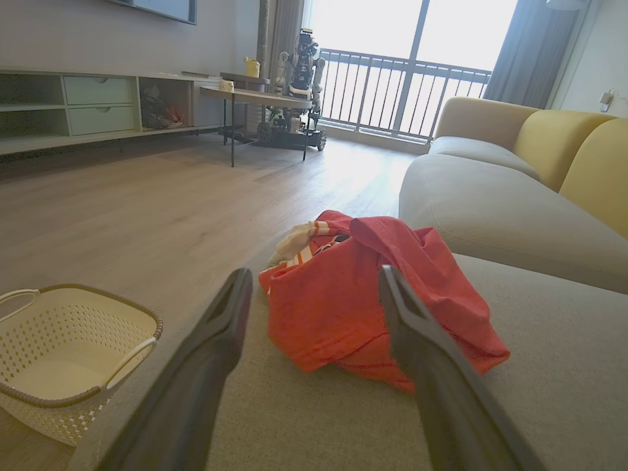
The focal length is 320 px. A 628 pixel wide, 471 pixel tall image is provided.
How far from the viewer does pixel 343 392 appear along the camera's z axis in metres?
0.251

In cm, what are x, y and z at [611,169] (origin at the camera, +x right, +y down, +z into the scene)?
(109.0, -24.2, 114.1)

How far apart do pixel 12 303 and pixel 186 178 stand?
134.8 cm

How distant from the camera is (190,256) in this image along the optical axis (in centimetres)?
111.9

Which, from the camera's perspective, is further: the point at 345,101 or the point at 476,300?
the point at 345,101

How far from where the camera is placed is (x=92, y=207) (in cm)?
137.7

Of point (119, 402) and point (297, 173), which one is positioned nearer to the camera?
point (119, 402)

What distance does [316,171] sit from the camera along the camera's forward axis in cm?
241.5

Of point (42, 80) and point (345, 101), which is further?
point (345, 101)

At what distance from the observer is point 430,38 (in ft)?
11.627

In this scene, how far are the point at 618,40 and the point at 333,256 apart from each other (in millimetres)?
2901

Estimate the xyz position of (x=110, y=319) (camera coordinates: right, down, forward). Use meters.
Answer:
(-0.422, 0.175, 0.648)

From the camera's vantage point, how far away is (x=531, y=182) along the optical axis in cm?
131.4

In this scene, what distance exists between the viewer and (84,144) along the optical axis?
2101 millimetres

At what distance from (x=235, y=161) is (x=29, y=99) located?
1.165 meters

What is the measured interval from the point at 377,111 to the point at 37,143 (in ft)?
11.230

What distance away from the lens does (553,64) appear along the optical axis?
3.019m

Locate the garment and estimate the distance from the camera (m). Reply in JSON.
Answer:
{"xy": [351, 300], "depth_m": 0.257}
